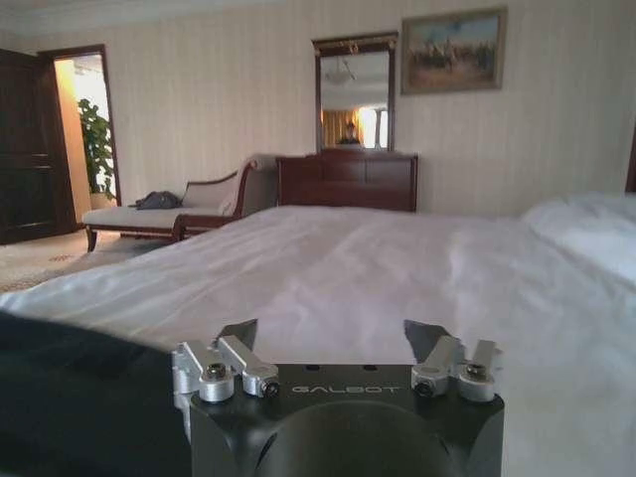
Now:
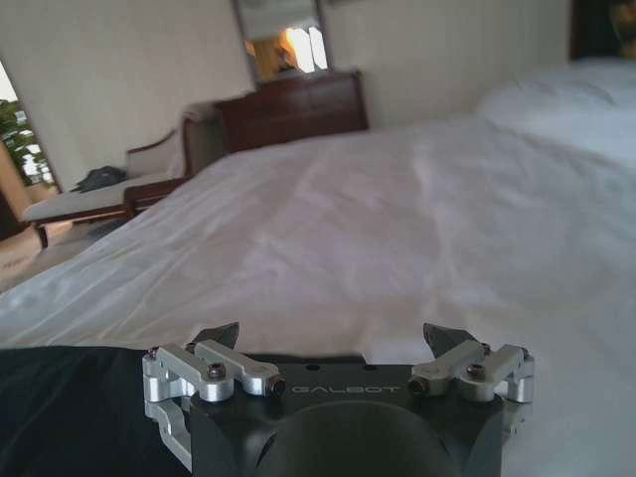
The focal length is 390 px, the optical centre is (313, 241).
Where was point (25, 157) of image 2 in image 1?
[100, 168]
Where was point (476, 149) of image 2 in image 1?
[512, 250]
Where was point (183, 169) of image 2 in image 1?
[233, 209]
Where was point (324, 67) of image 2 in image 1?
[384, 146]
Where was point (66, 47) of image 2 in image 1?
[164, 85]
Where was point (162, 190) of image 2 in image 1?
[210, 223]
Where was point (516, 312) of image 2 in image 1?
[513, 403]
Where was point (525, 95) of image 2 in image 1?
[570, 212]
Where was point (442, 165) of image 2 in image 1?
[476, 258]
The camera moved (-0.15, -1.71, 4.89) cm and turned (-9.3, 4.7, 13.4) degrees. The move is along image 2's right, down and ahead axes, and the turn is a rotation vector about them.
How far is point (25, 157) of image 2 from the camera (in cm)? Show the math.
Match in image 1: (100, 168)
Lens distortion: small
With the camera's turn undone = (100, 168) rotated by (9.3, -4.7, -13.4) degrees = (28, 156)
Disparity in x = 28 − 25 = 3 px, too small to triangulate
Depth by eye ≈ 453.9 cm
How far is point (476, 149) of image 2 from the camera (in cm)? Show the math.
Match in image 1: (512, 250)
Lens distortion: small
With the camera's turn undone = (512, 250) rotated by (9.3, -4.7, -13.4) degrees = (466, 146)
Disparity in x = 466 − 476 = -10 px
Pixels from centre = 466 − 313 = 153 px
Depth = (focal length × move right − pixels from centre × move ahead) ÷ disparity = (390 × (-0.15) − 153 × 4.89) ÷ (-10) = (-58.5 − 748.17) ÷ (-10) = -806.67 ÷ (-10) = 80.7 cm
